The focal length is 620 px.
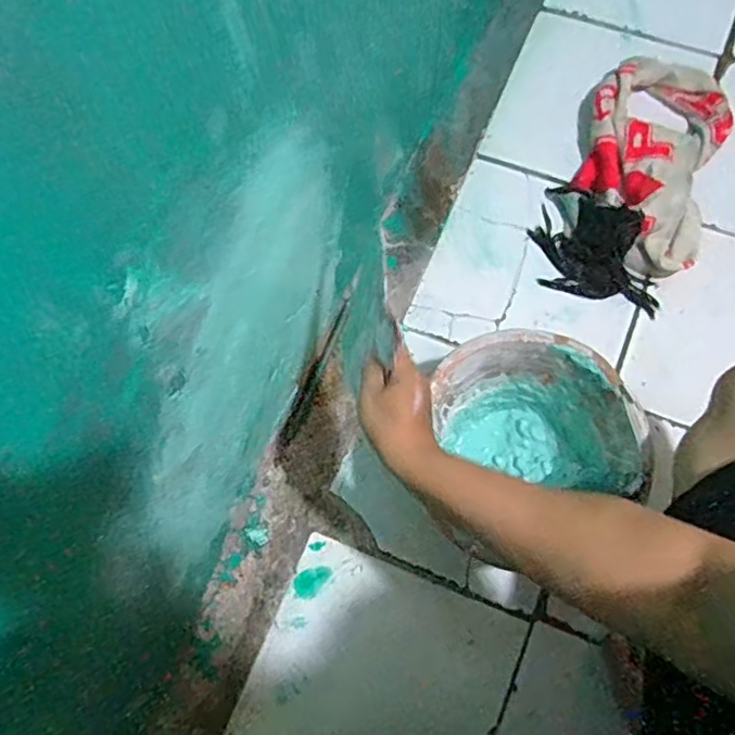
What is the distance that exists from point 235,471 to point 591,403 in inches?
16.02

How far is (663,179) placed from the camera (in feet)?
2.803

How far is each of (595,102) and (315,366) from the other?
571 mm

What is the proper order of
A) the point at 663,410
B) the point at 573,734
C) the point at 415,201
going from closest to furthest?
the point at 573,734
the point at 663,410
the point at 415,201

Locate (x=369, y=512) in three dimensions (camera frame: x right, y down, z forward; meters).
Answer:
(0.003, 0.190, 0.794)

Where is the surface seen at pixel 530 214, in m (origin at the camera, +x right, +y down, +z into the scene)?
(0.240, -0.224, 0.910)

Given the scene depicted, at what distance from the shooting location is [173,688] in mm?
747

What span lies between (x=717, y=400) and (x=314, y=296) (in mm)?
448

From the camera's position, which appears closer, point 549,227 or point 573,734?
point 573,734

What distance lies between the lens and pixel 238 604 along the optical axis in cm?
77.8

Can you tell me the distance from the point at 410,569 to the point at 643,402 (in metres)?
0.383

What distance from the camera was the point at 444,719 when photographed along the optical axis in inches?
28.51

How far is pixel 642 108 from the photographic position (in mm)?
937

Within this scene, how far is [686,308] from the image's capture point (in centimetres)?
85.3

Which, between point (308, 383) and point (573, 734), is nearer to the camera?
point (573, 734)

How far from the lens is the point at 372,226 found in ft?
2.884

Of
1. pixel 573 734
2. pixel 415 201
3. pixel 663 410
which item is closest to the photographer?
pixel 573 734

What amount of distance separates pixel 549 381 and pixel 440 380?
0.143 meters

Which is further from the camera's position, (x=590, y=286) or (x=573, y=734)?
(x=590, y=286)

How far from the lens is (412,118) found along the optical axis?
90.0 cm

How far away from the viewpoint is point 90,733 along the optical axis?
0.712 metres

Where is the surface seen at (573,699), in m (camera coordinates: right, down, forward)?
(0.241, 0.389, 0.696)

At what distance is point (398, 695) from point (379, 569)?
15.1 centimetres
